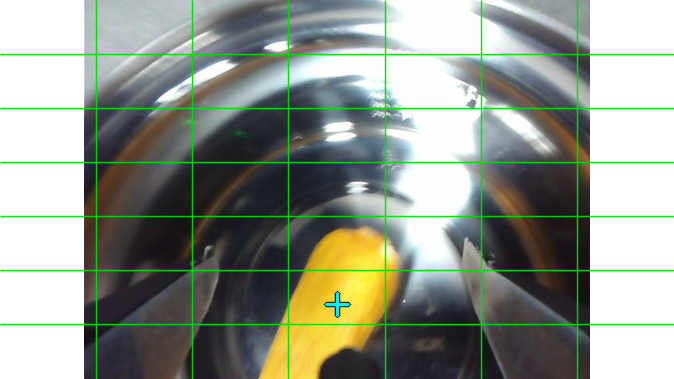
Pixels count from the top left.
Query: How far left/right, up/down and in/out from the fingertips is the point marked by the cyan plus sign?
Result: Left by 2 mm; down by 29 mm; forward by 9 mm
